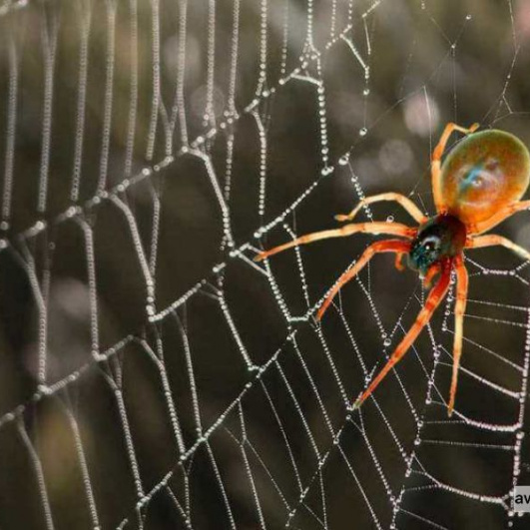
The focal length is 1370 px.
How far is the spider @ (x=446, y=234) from me, looking through this camera? Roughly is fine. 65 mm
